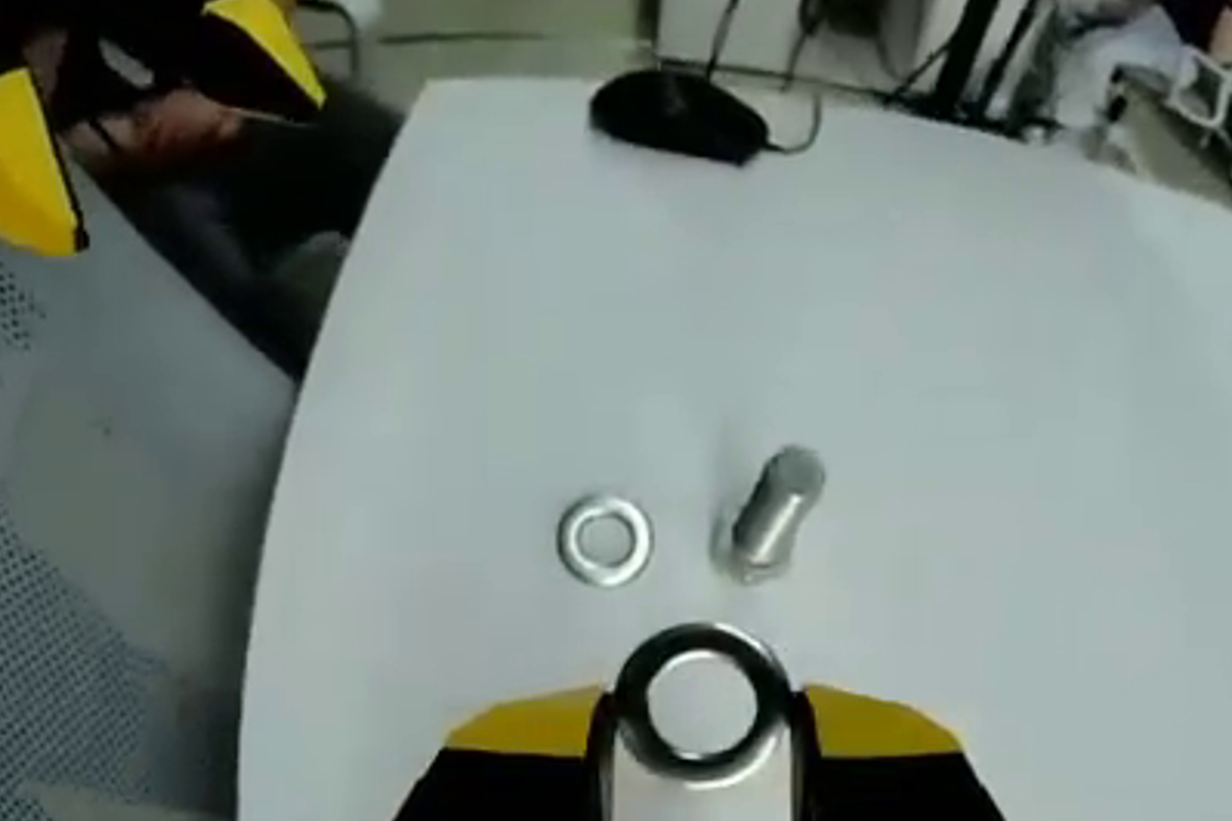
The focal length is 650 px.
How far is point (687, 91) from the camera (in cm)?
37.2
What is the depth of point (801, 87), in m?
1.85
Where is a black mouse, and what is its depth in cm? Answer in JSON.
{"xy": [677, 115], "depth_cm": 36.7}
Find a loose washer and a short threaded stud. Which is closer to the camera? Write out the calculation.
Loose washer: at (606, 541), depth ~ 24.6 cm
Short threaded stud: at (770, 507), depth ~ 20.4 cm
Depths: 20.4 < 24.6
Answer: short threaded stud
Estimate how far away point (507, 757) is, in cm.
7.7
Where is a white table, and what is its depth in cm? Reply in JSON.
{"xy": [1100, 436], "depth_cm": 30.8}
